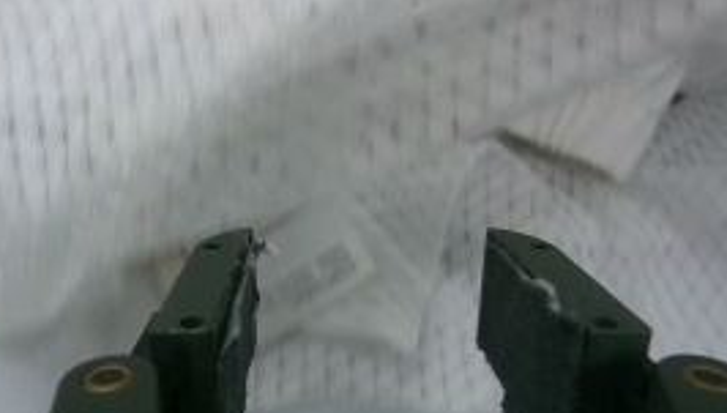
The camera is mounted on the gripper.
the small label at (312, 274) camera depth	16 centimetres.
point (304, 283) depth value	16 centimetres.
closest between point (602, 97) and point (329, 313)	Point (329, 313).
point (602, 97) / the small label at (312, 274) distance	12 centimetres.
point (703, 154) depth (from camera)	22 centimetres.
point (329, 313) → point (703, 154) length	15 centimetres.
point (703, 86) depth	23 centimetres.
